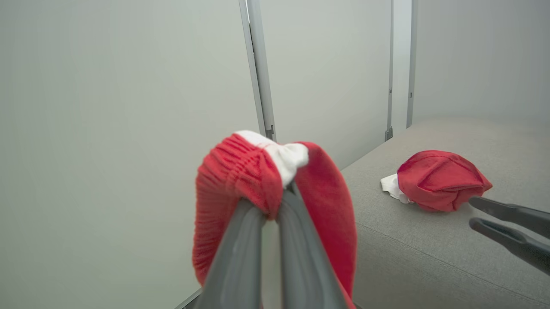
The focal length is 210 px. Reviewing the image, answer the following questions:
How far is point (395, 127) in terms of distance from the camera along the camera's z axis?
4.714ft

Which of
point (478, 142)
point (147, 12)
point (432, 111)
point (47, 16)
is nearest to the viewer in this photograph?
point (47, 16)

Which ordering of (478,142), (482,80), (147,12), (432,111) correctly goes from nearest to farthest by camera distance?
(147,12) < (478,142) < (482,80) < (432,111)

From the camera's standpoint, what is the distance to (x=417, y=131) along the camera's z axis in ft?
2.965

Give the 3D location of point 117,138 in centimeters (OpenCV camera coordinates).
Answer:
(-35.3, -2.0, 46.4)

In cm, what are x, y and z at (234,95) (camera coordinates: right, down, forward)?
(-12.6, -16.2, 65.3)

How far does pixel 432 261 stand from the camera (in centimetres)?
36.3

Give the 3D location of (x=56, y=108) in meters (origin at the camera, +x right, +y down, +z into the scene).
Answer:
(-0.423, -0.076, 0.385)

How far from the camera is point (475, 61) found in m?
0.977

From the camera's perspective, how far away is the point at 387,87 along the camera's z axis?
1435 mm

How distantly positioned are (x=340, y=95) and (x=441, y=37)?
2.061ft

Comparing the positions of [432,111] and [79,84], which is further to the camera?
[432,111]

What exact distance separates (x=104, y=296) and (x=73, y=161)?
0.340 meters

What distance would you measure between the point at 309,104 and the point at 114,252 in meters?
0.808

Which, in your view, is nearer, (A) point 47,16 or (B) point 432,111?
(A) point 47,16

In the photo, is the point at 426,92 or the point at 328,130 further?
the point at 426,92

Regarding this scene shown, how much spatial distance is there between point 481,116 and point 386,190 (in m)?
0.948

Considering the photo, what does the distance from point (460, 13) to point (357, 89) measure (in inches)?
22.93

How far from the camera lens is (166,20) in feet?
1.619

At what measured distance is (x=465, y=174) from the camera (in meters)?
0.382

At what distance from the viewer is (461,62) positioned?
1.022 meters

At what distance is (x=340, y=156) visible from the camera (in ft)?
3.791

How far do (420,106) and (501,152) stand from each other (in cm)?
69.4
